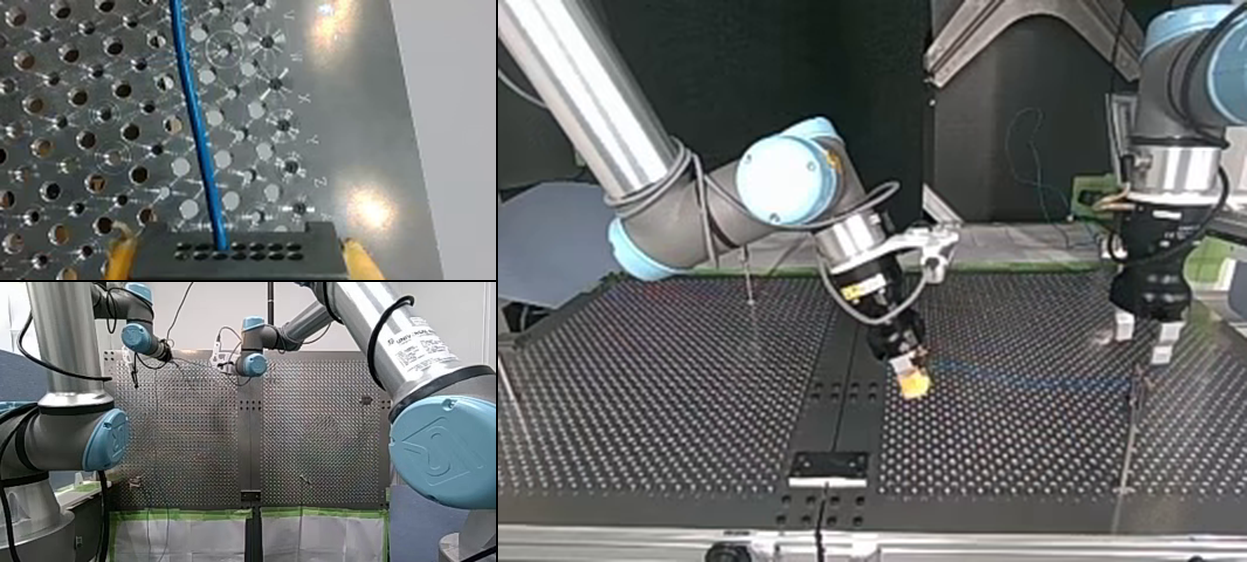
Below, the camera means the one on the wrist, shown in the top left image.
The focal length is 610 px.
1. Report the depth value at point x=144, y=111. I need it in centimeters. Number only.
27.9
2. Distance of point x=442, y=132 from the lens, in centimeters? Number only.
30.7
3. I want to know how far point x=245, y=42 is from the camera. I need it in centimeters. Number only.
28.7
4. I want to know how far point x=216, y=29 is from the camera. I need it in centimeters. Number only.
28.6
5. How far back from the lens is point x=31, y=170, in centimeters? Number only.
27.0
